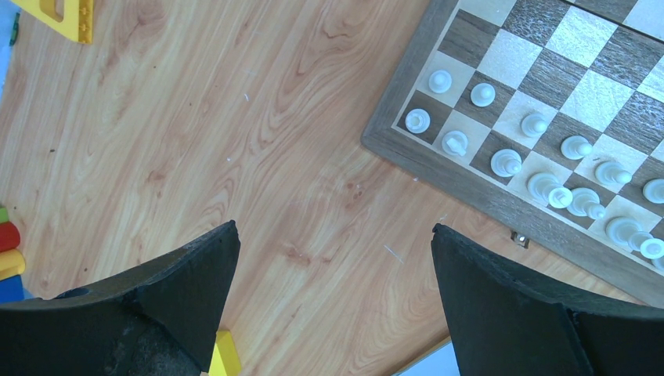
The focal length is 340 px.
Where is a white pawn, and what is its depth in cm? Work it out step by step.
Location: (575, 148)
Endpoints: (561, 147), (592, 147)
Size in pixels = 592 - 561 = 31 px
Real size ≈ 2.0 cm
Distance from the camera = focal length * real size / size in pixels = 340 * 2.0 / 31 = 21.9 cm
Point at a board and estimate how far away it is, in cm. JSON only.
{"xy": [570, 66], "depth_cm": 21.9}
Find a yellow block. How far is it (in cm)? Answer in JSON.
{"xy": [227, 360], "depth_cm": 37.0}
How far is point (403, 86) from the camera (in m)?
0.25
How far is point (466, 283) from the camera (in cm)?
11.0
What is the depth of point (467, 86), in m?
0.24
